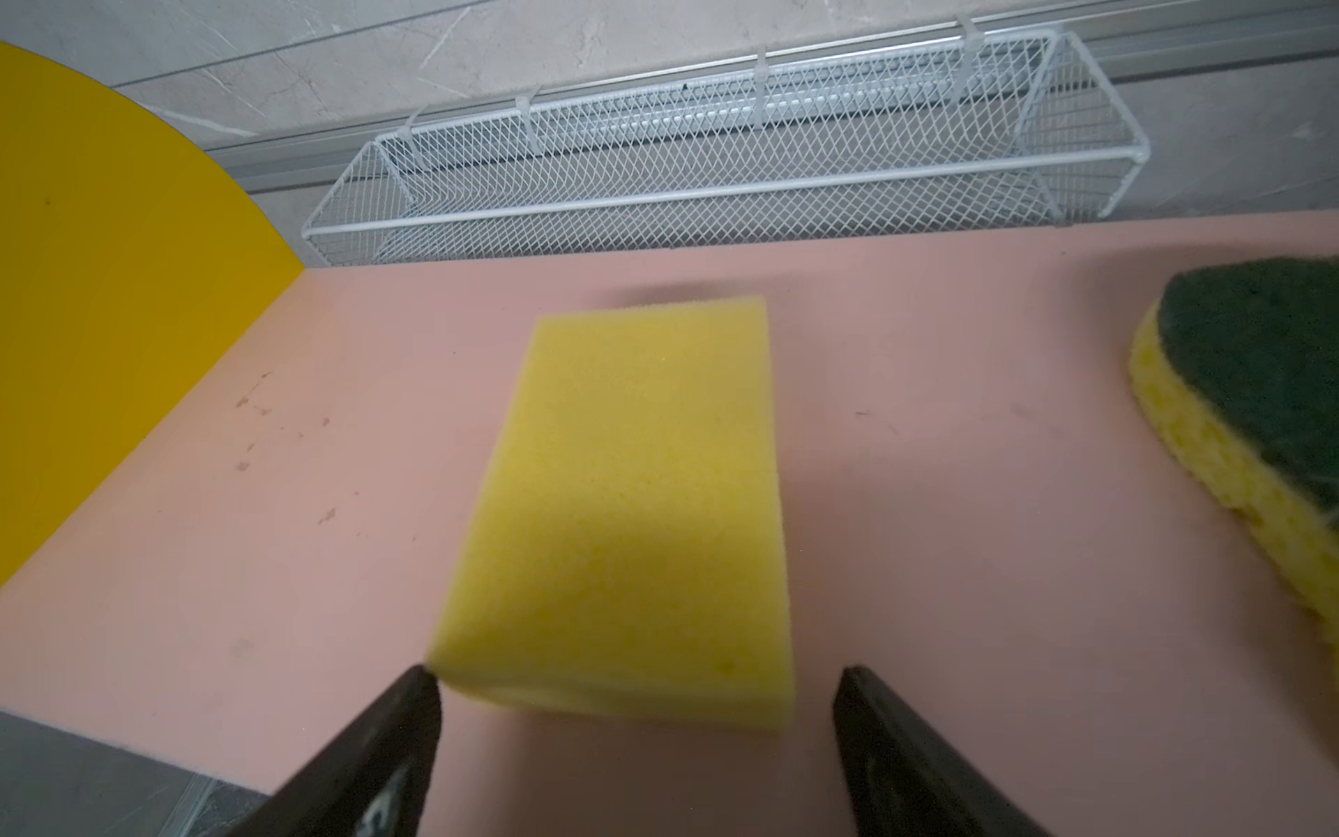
Query: Measure the plain yellow sponge at pixel [623, 508] for me, longest side. I need it in millimeters.
Result: I'd guess 96 millimeters.
Query: How far should the jaws open to grab the plain yellow sponge at pixel [623, 508], in millimeters?
Result: Something like 66 millimeters.
